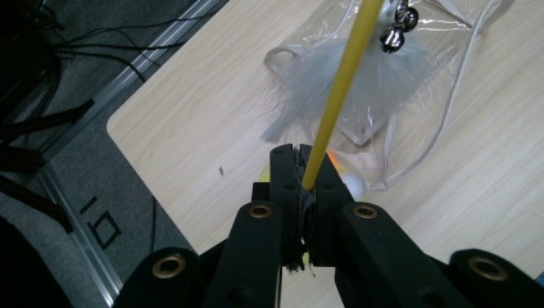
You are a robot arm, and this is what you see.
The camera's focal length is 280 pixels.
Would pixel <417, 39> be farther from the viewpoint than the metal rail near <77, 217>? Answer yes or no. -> No.
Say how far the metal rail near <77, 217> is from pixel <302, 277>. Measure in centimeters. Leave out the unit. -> 119.1
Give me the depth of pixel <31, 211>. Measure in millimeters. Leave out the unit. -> 1236
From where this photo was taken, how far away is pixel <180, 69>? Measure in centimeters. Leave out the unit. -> 48.4
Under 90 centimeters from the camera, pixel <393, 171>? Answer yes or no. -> Yes.
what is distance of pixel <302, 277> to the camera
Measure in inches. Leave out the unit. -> 15.4
